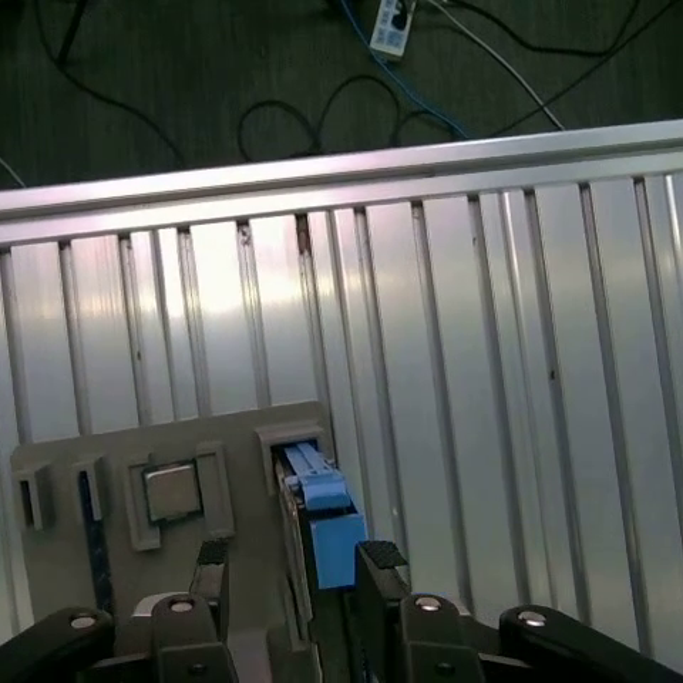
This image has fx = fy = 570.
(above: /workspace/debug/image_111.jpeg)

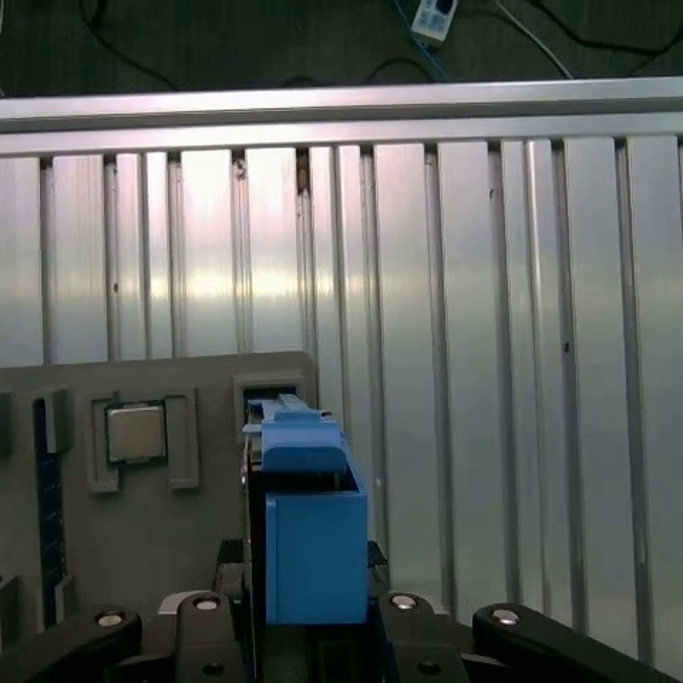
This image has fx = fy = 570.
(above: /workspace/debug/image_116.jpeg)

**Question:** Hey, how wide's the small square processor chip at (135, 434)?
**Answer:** 3.2 centimetres.

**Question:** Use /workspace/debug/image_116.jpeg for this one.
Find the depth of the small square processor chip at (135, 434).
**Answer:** 32.8 centimetres.

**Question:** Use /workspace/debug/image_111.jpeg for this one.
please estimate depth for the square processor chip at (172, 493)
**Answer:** 35.6 centimetres.

